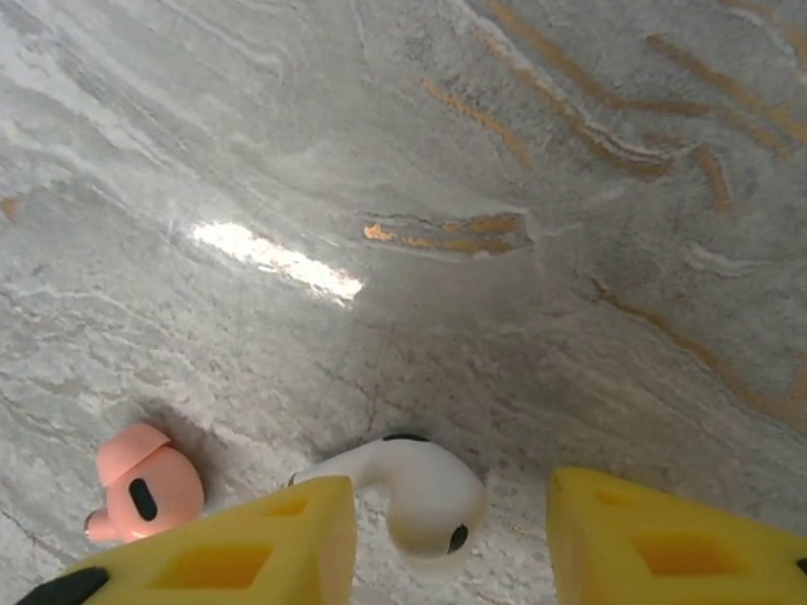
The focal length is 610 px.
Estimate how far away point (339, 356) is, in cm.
9.7
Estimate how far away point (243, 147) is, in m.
0.089
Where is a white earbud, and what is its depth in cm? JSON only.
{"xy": [436, 509], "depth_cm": 8.8}
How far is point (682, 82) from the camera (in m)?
0.072
